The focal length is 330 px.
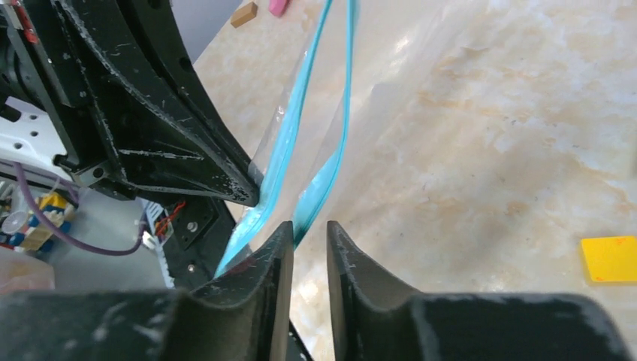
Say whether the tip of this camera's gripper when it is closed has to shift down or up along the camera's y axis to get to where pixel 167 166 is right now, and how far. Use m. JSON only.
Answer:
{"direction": "up", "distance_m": 0.030}

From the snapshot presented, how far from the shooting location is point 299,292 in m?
0.318

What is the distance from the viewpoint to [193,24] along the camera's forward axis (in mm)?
630

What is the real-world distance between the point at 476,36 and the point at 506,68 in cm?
5.0

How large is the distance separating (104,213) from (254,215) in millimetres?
563

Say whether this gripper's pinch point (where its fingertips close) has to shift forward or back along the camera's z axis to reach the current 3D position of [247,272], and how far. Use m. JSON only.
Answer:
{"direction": "back", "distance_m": 0.063}

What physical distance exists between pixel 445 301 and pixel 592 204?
253mm

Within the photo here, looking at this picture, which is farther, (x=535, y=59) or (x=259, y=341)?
(x=535, y=59)

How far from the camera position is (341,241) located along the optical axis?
11.3cm

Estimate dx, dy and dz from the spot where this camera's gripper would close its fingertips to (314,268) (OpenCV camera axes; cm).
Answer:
(0.0, 6.3, 16.9)

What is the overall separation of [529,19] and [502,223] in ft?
0.618

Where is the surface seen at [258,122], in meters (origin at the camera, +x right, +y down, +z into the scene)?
(-0.084, -0.082, 0.447)

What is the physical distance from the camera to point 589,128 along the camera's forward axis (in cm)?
23.3

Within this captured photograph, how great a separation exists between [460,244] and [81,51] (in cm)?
26.7

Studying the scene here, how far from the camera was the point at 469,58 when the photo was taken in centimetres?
30.6

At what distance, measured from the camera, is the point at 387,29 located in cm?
37.3

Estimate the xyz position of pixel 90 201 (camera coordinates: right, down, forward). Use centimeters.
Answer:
(-46.3, 3.9, 65.2)

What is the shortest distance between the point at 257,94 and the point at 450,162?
30.0cm

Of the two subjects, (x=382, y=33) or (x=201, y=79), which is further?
(x=201, y=79)

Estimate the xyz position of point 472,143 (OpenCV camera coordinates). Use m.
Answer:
(0.131, -0.034, 0.277)

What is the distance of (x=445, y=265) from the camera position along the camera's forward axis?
0.255 meters

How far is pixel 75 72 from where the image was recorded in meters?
0.149

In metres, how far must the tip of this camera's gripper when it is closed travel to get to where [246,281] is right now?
0.070

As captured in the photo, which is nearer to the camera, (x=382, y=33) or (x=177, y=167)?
(x=177, y=167)

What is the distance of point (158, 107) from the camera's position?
15.5cm

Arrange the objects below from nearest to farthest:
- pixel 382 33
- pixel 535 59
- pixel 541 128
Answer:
pixel 541 128
pixel 535 59
pixel 382 33

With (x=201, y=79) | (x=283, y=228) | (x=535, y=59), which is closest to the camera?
(x=283, y=228)
